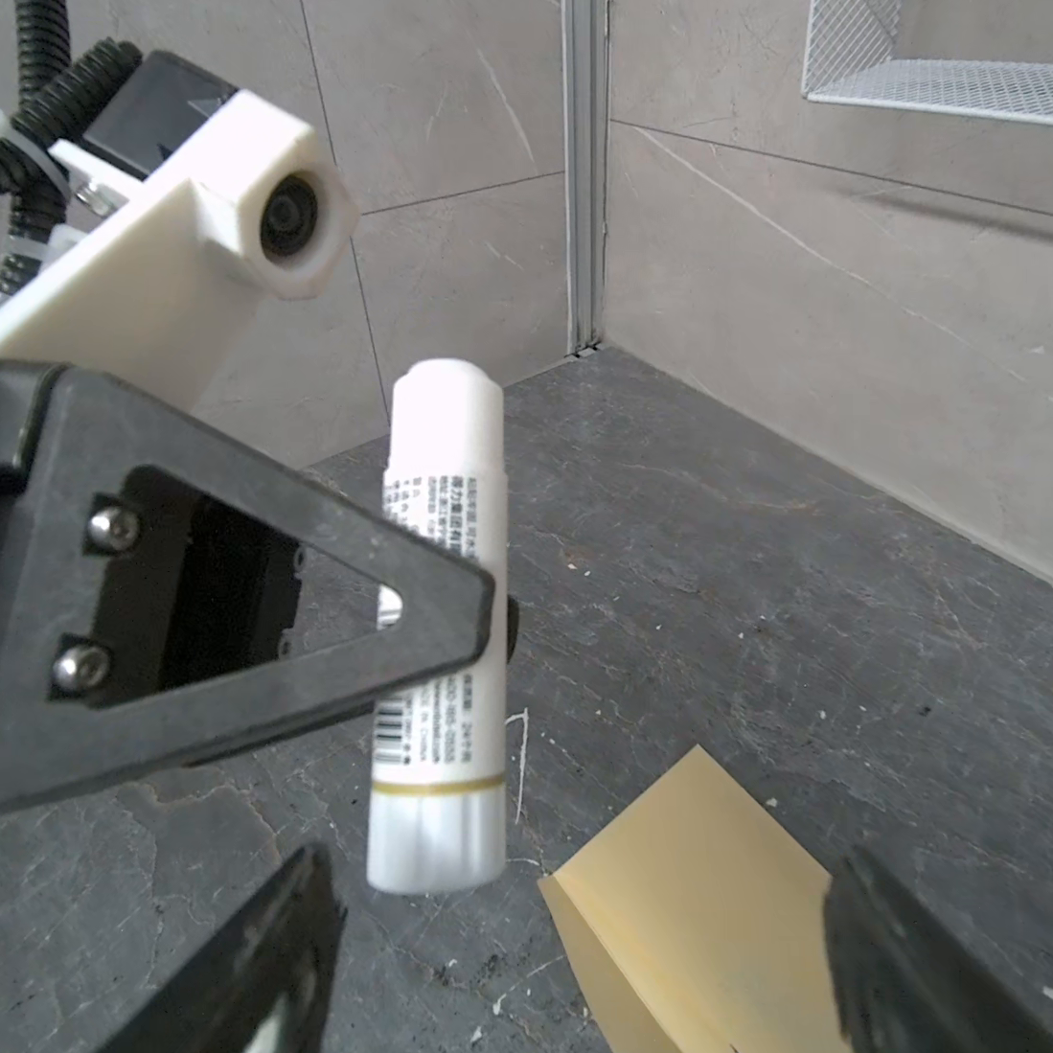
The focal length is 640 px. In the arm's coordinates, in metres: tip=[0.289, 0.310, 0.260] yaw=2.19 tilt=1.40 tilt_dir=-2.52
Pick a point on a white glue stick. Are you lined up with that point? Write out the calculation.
White glue stick: pixel (436, 773)
Where the gripper would land if it went straight down: below the image
Error right in the image ~ -0.025 m
Error up in the image ~ 0.019 m
Image right, in the arm's axes = (cos(yaw), sin(yaw)) = (cos(2.19), sin(2.19)) = (-0.580, 0.814)
Image up, in the arm's axes = (-sin(yaw), cos(yaw)) = (-0.814, -0.580)
Move = error right * image right + error up * image up = -0.025 * (-0.580, 0.814) + 0.019 * (-0.814, -0.580) = (-0.001, -0.031) m
New position = tip + move = (0.289, 0.310) + (-0.001, -0.031) = (0.288, 0.279) m
Length of the move = sqrt((-0.001)**2 + (-0.031)**2) = 0.031 m
Lined up (within 0.02 m)? 0.031 >= 0.02, so no
